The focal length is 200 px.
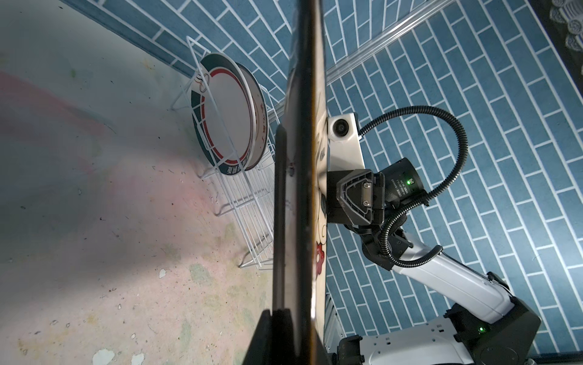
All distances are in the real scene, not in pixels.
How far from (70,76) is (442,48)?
0.875 meters

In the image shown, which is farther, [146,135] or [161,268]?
[146,135]

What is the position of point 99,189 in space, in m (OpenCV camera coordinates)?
(-0.231, -0.007, 0.255)

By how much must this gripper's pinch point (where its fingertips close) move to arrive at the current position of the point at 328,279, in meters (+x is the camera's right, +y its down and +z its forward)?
(0.169, 0.254, 0.694)

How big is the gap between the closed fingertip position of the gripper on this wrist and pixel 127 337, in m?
0.244

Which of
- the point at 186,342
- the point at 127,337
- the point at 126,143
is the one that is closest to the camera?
the point at 127,337

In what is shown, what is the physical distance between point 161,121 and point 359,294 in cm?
77.9

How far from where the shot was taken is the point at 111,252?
244mm

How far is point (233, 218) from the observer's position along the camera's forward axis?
0.456 metres

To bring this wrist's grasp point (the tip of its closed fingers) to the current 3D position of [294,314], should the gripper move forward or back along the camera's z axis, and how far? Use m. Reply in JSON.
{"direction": "back", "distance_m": 0.037}

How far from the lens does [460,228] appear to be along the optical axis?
2.076 feet

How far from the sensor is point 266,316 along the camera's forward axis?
7.2cm

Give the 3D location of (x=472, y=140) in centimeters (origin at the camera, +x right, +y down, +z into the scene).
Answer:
(55.8, -15.2, 60.6)

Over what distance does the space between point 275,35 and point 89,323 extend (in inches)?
23.89

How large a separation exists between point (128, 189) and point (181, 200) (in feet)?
0.266

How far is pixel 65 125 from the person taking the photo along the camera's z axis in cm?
24.7

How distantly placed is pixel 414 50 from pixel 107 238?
87.6 cm

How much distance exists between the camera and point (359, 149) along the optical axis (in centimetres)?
25.1

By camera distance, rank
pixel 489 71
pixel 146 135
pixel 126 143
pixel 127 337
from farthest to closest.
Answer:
pixel 489 71
pixel 146 135
pixel 126 143
pixel 127 337

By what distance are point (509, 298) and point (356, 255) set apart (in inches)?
16.87

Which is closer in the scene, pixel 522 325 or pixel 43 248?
pixel 43 248

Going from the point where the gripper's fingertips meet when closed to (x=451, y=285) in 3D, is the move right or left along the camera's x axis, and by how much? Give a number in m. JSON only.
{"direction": "right", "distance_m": 0.270}

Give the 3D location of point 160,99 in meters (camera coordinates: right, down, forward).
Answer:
(-0.239, -0.173, 0.393)

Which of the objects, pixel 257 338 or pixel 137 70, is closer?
pixel 257 338

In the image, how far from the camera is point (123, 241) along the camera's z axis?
0.258m

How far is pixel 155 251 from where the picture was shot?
0.287 m

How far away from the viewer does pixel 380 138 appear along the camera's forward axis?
2.278 ft
